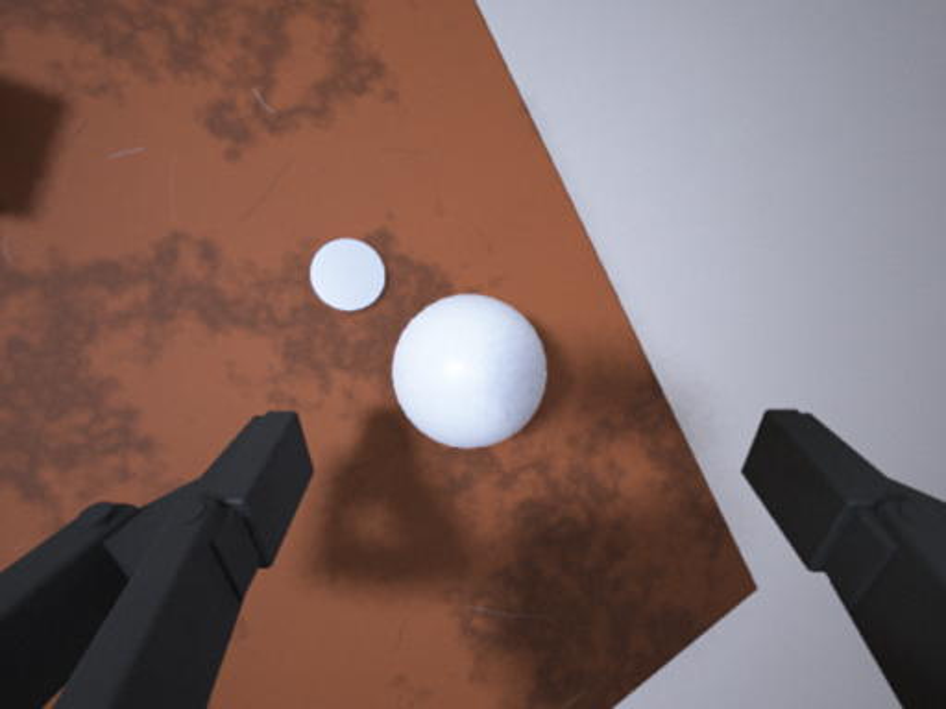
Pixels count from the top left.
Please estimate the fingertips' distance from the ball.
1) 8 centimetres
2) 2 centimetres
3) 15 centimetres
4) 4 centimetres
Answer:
2
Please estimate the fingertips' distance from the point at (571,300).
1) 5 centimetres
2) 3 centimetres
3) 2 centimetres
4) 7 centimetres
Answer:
4
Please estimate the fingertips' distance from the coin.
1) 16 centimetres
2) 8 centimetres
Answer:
2
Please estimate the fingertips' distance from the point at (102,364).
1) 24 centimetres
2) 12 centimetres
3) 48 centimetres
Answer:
2
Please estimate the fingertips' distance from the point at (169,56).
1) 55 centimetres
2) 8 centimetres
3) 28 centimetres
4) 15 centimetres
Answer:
4
